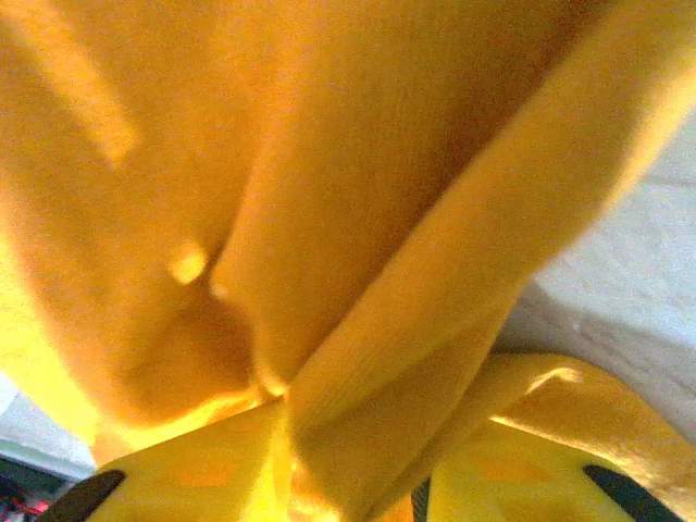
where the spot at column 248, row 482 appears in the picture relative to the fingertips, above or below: below
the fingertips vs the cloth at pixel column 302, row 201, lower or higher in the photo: lower
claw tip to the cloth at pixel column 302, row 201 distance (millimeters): 50
